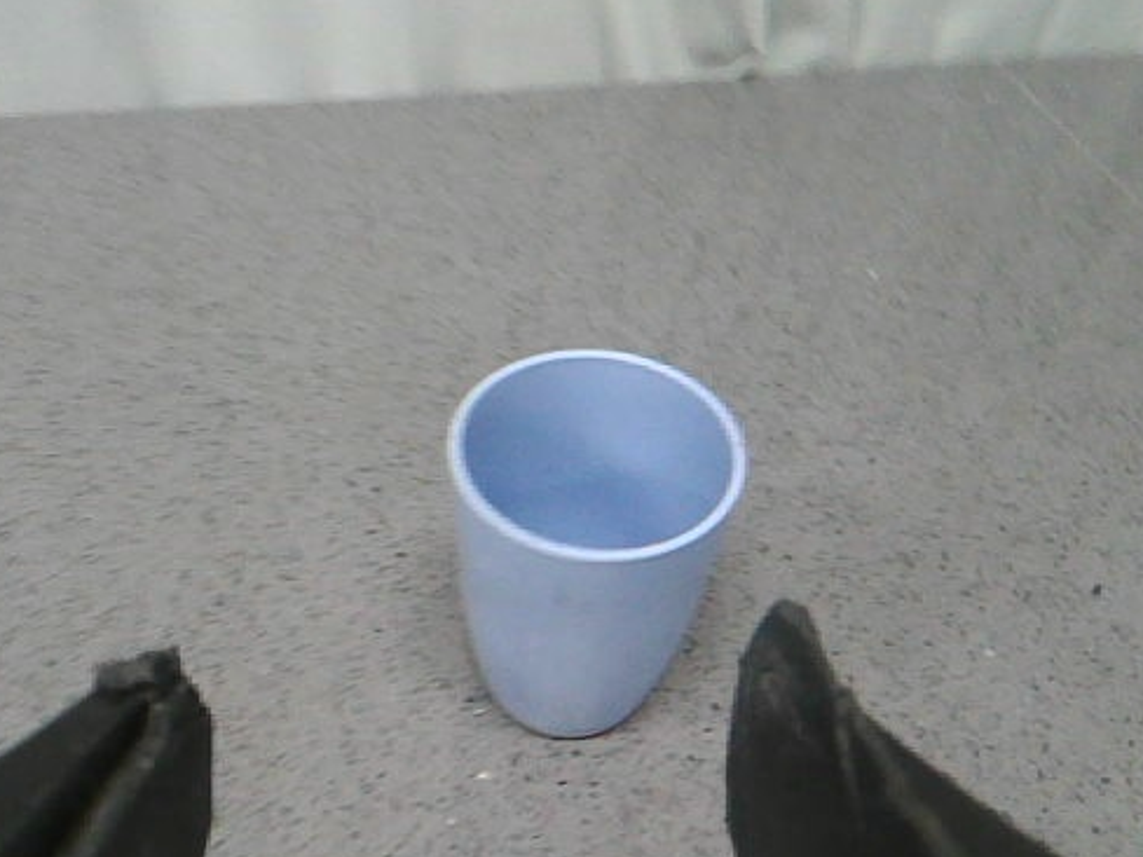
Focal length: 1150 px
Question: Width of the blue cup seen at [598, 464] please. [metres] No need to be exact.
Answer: Approximately 0.07 metres.

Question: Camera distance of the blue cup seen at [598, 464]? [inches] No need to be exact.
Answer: 14 inches or so.

